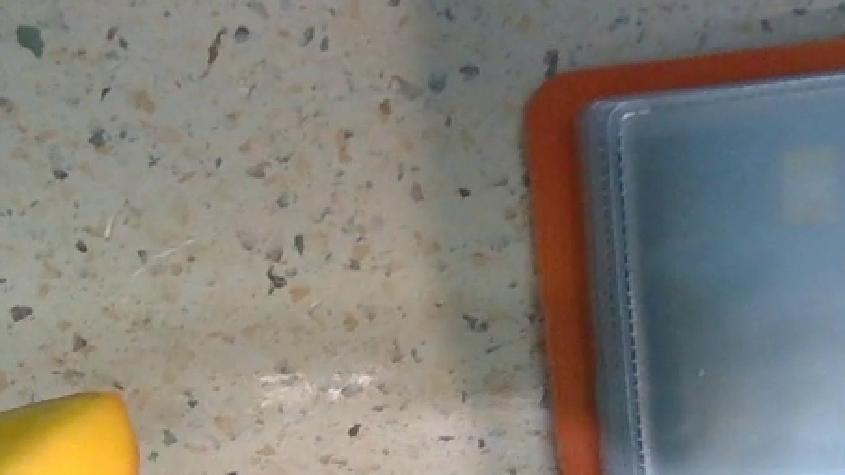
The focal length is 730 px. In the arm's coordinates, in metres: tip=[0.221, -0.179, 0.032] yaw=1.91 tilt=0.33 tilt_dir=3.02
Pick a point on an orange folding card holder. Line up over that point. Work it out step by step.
Orange folding card holder: at (760, 323)
Spot straight below the gripper: (469, 363)
Error right in the image ≈ 0.042 m
Error up in the image ≈ 0.008 m
Image right, in the arm's axes = (cos(yaw), sin(yaw)) = (cos(1.91), sin(1.91)) = (-0.333, 0.943)
Image up, in the arm's axes = (-sin(yaw), cos(yaw)) = (-0.943, -0.333)
Move = error right · image right + error up · image up = 0.042 · (-0.333, 0.943) + 0.008 · (-0.943, -0.333) = (-0.022, 0.037) m
Target = tip + move = (0.221, -0.179) + (-0.022, 0.037) = (0.199, -0.142) m
Distance to move = √((-0.022)² + 0.037²) = 0.043 m
Already lined up (within 0.02 m)? 0.043 ≥ 0.02, so no
